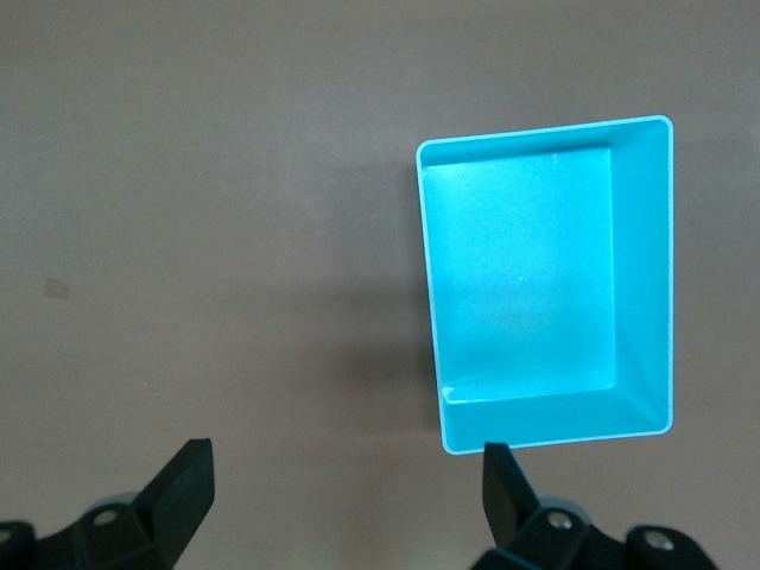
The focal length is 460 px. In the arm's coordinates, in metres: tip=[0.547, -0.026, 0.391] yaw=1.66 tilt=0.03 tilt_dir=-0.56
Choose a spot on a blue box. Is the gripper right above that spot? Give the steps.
Blue box: at (548, 222)
Where the gripper would land: (376, 291)
Error right in the picture ~ 0.203 m
Error up in the picture ~ 0.080 m
Picture right, in the arm's axes = (cos(yaw), sin(yaw)) = (cos(1.66), sin(1.66)) = (-0.089, 0.996)
Picture up, in the arm's axes = (-sin(yaw), cos(yaw)) = (-0.996, -0.089)
Move = error right * picture right + error up * picture up = 0.203 * (-0.089, 0.996) + 0.080 * (-0.996, -0.089) = (-0.098, 0.195) m
New position = tip + move = (0.547, -0.026) + (-0.098, 0.195) = (0.449, 0.169) m
Distance to move = sqrt((-0.098)**2 + 0.195**2) = 0.218 m
Lined up (within 0.02 m)? 0.218 >= 0.02, so no
